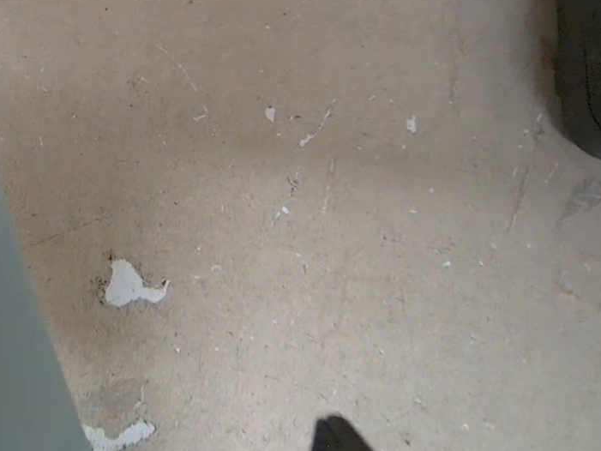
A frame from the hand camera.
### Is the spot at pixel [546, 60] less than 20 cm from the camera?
No

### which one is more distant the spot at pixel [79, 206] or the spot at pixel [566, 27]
The spot at pixel [566, 27]

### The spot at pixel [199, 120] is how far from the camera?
30.1 cm

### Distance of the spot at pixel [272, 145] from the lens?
30.7 cm

